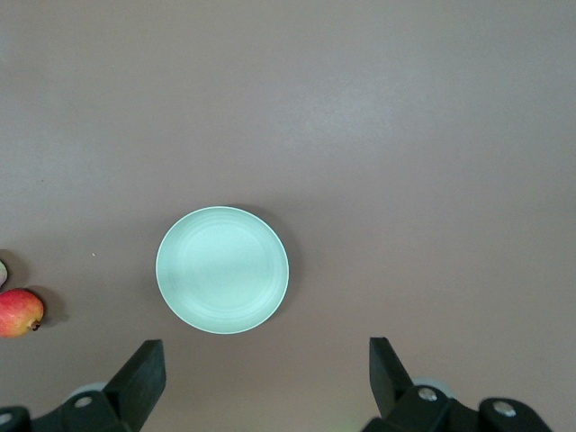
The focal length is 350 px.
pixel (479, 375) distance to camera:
64.1 centimetres
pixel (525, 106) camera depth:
55.8 centimetres
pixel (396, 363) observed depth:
12.4 centimetres
